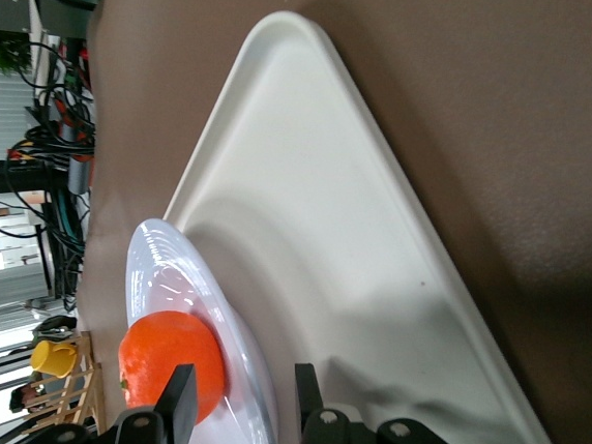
Is the tool tip left of the orange?
Answer: no
how far till the fingertips are even with the orange
(Unit: millimetres)
Answer: about 46 mm
